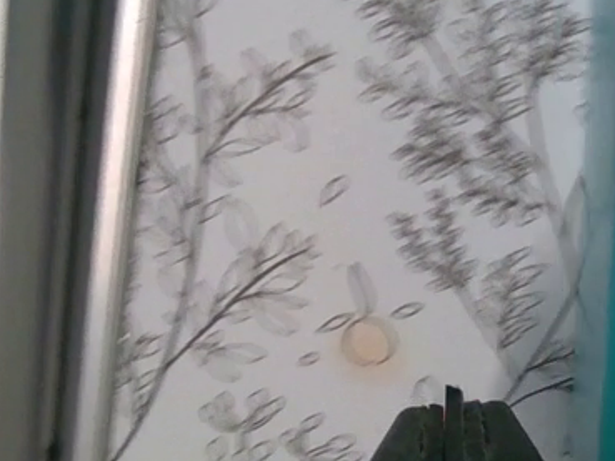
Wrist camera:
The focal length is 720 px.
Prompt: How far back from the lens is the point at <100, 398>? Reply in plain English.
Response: About 5.8 inches.

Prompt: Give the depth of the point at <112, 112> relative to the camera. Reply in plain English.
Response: It's about 5.0 inches away.

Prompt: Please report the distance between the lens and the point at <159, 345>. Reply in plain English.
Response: Around 5.5 inches.

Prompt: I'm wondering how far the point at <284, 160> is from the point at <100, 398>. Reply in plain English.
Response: Approximately 2.4 inches.

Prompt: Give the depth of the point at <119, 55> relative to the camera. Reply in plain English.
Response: 4.9 inches from the camera.

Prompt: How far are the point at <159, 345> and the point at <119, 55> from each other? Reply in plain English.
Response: Roughly 2.1 inches.

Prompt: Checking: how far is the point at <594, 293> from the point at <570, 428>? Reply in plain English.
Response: They're about 1.0 inches apart.

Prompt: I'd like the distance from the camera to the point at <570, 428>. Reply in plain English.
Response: 4.7 inches, roughly.

